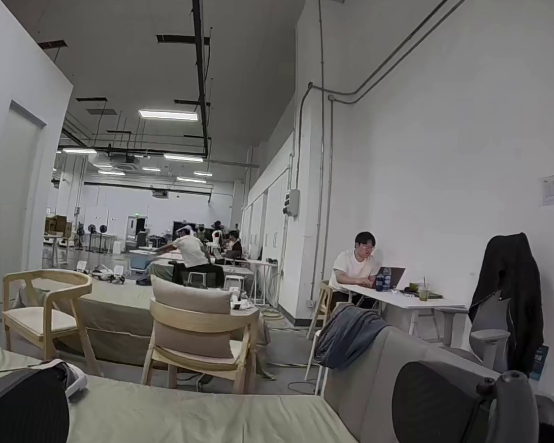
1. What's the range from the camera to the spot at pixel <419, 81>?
2.49 meters
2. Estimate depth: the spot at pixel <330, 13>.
4.13 meters
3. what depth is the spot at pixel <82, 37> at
4.54 meters
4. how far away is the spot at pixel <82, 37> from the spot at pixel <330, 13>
5.24 meters
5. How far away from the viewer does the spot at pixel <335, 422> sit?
0.81 meters
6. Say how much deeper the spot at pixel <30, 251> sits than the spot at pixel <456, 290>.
0.76 meters
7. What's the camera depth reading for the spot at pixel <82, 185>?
6.89 meters
